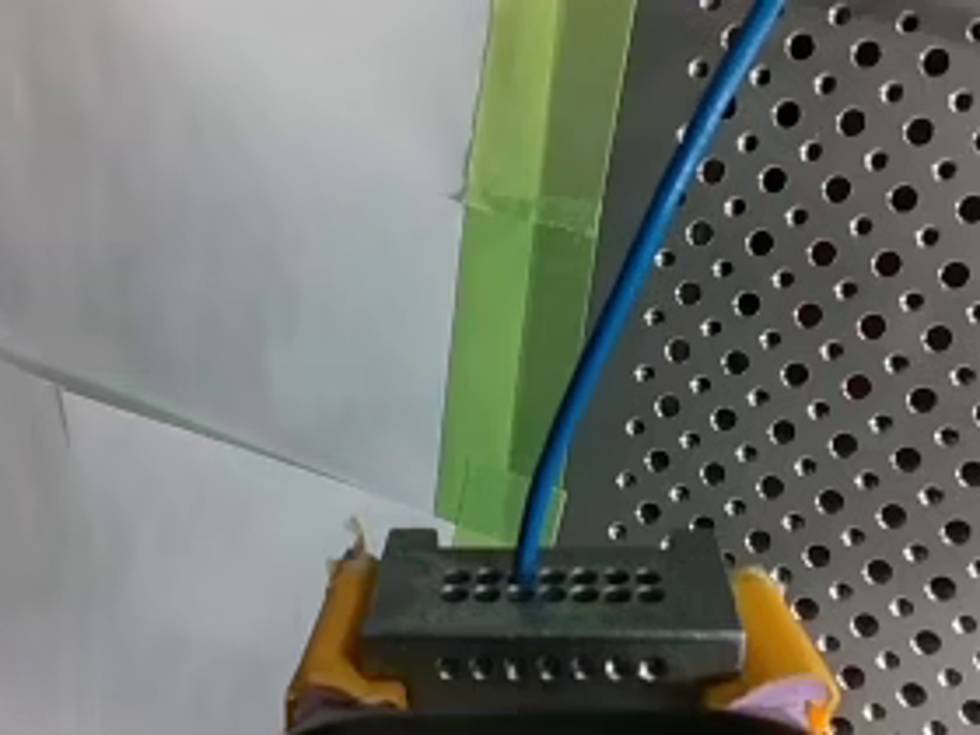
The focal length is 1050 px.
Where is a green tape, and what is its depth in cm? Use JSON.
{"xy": [561, 40], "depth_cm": 35.2}
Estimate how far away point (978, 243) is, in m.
0.32
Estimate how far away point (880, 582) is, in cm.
35.7
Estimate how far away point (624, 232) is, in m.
0.36
